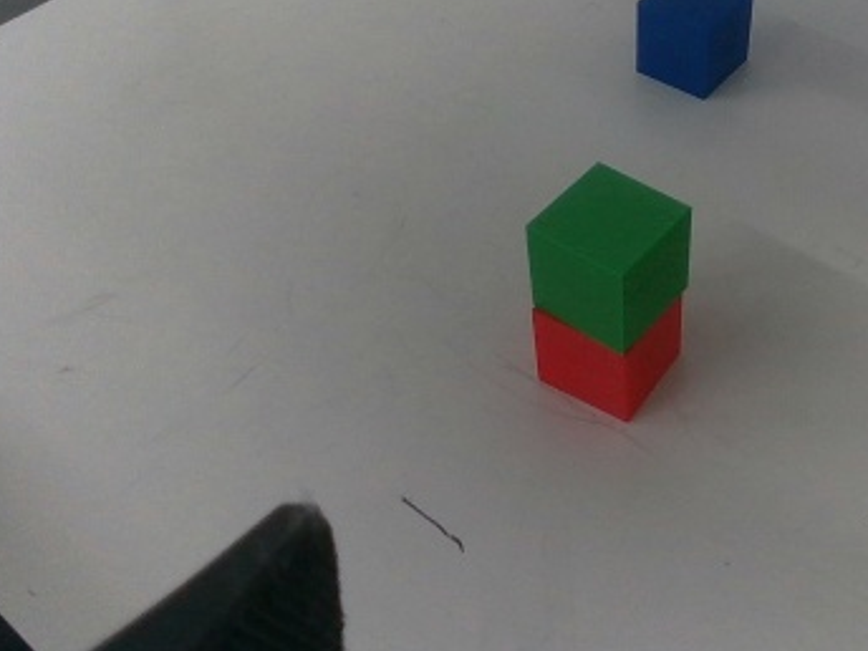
[request] The green cube within 500 millimeters of the fingers' ends?
[reply] yes
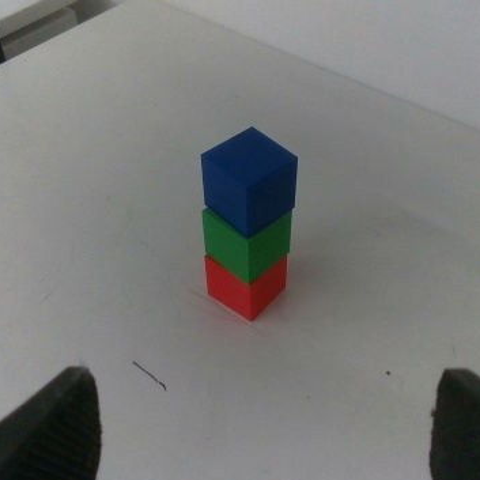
[request] The green cube at (242, 253) within 800 millimeters of the fingers' ends?
[reply] yes
